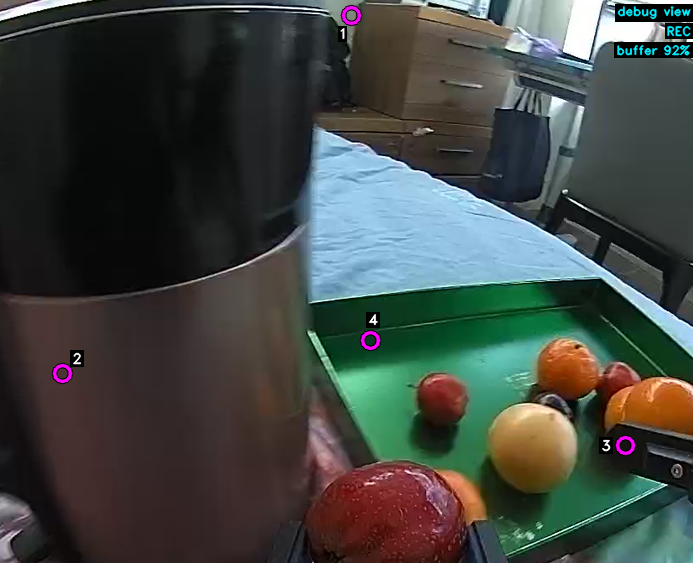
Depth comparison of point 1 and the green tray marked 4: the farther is point 1.
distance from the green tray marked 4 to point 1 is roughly 1844 millimetres
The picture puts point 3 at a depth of 162 millimetres.
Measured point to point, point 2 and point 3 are 193 millimetres apart.
